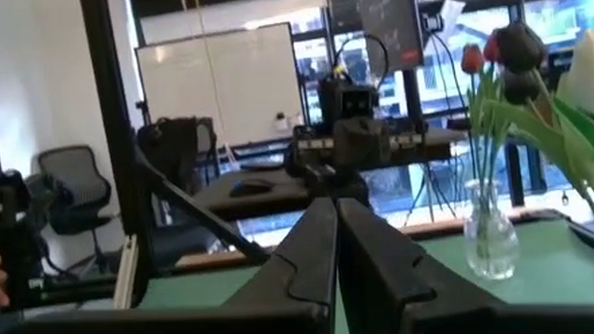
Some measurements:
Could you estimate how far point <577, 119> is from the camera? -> 0.237 meters
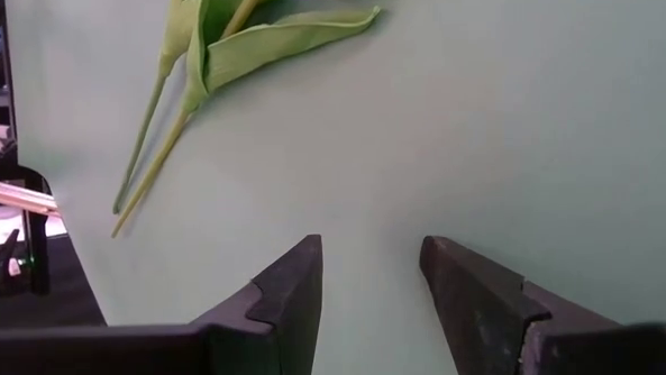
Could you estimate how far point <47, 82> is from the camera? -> 0.419 meters
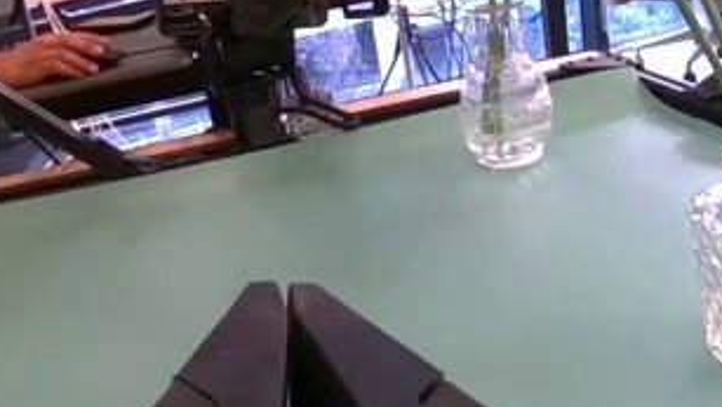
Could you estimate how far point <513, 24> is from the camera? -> 0.644 meters
